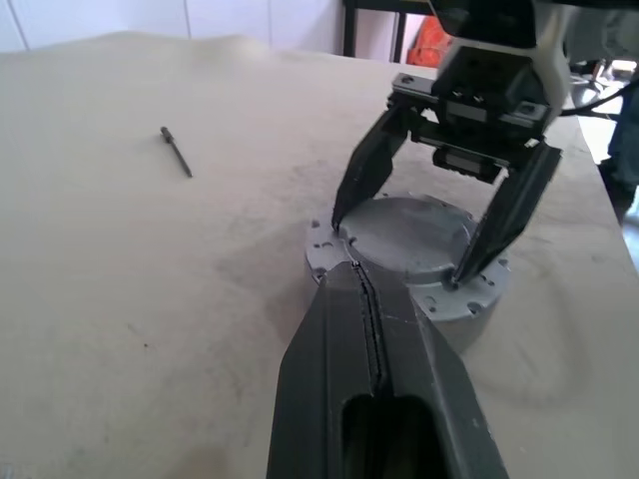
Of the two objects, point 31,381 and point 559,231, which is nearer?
point 31,381

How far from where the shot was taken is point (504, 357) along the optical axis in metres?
0.17

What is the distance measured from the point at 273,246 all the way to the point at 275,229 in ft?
0.06

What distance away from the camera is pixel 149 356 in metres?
0.17

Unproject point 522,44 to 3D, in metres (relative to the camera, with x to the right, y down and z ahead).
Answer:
(0.087, -0.084, 0.163)

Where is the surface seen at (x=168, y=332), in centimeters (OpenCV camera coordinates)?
(-6.8, 4.1, 17.8)

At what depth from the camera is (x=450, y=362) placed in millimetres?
64

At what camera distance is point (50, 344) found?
0.555 ft

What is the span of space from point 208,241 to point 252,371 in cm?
9.4

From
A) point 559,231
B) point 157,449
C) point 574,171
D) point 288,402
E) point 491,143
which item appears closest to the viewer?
point 288,402

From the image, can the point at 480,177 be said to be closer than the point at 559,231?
Yes

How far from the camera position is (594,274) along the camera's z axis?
0.23 m

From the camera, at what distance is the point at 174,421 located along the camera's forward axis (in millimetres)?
146

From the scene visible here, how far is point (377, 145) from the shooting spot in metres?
0.20

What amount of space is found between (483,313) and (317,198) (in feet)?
0.49

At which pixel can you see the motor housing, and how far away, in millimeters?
(408, 260), 173 millimeters

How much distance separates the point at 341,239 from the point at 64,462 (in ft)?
0.46

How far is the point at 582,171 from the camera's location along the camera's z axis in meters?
0.34
